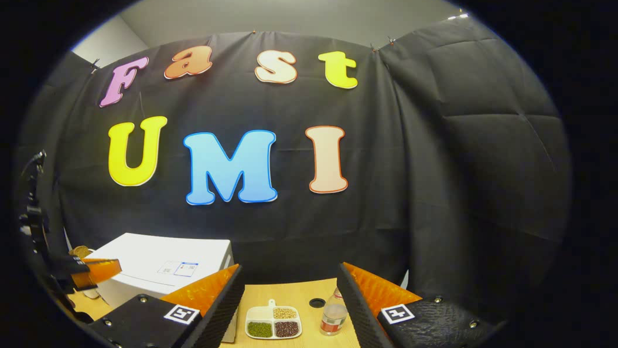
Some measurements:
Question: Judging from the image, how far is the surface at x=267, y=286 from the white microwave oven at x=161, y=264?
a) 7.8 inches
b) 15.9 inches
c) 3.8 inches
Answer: b

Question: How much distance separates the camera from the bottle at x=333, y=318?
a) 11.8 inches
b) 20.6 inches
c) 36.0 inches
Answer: a

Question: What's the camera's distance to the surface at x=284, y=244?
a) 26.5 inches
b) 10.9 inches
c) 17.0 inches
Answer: a

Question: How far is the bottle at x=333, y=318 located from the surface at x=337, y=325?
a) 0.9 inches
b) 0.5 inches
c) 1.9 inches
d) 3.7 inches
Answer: c

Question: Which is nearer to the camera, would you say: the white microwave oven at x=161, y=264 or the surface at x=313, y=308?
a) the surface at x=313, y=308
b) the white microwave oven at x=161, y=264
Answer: b

